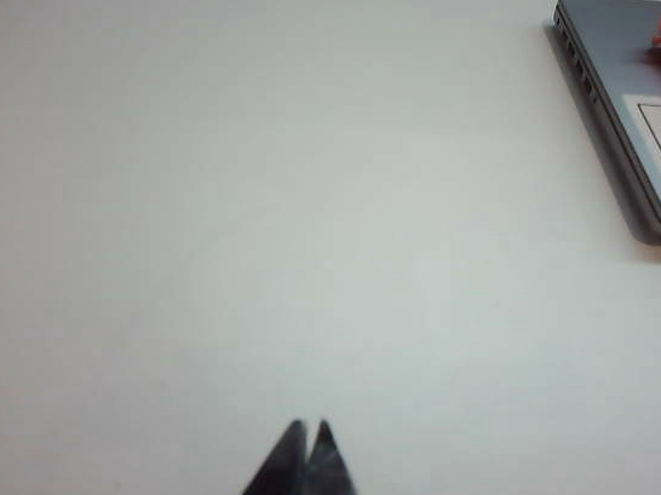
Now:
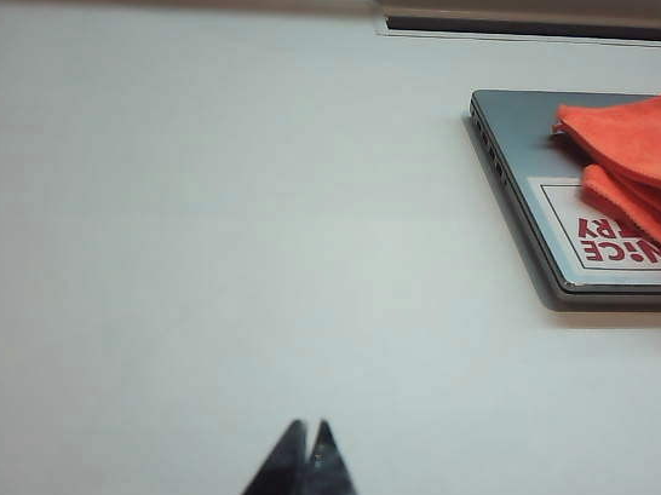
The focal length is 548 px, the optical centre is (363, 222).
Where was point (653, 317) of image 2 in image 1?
out of view
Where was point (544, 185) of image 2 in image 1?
[641, 105]
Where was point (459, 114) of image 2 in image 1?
[540, 22]
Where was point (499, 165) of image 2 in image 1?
[588, 80]
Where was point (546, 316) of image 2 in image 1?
[638, 251]
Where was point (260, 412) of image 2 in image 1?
[327, 331]
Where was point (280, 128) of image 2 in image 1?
[343, 34]
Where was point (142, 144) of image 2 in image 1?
[199, 46]
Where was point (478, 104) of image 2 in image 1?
[565, 11]
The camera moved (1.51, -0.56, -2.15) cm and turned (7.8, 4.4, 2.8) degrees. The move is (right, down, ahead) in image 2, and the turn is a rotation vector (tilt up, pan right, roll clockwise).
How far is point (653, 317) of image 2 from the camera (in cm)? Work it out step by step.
In image 1: out of view, so can't triangulate
Estimated depth ≈ 29.1 cm
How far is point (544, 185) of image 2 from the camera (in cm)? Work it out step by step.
In image 1: (641, 105)
Lens distortion: small
With the camera's turn undone = (641, 105) rotated by (-7.8, -4.4, -2.8) degrees = (581, 172)
Shift in x = 581 − 544 = 37 px
Pixels from centre = 581 − 363 = 218 px
Depth = (focal length × move right − pixels from centre × move ahead) ÷ shift = (548 × 1.51 − 218 × (-2.15)) ÷ 37 = (827.48 − (-468.7)) ÷ 37 = 1296.18 ÷ 37 = 35.0 cm
